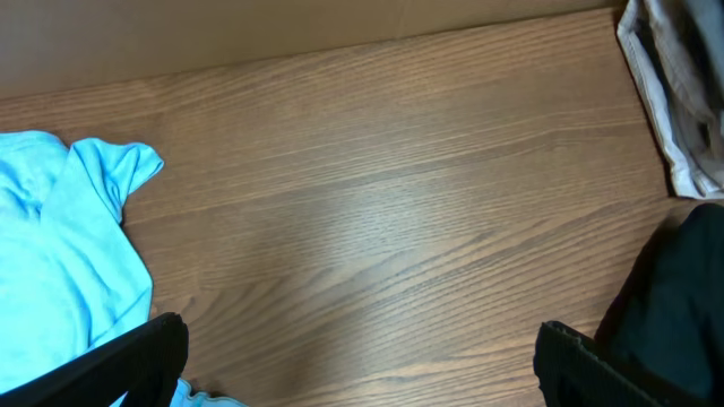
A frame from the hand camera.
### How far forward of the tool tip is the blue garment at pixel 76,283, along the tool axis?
8.5 in

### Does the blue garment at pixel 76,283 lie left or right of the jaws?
left

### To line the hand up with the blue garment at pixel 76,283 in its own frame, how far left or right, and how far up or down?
11.1 in to the left, then 6.1 in down

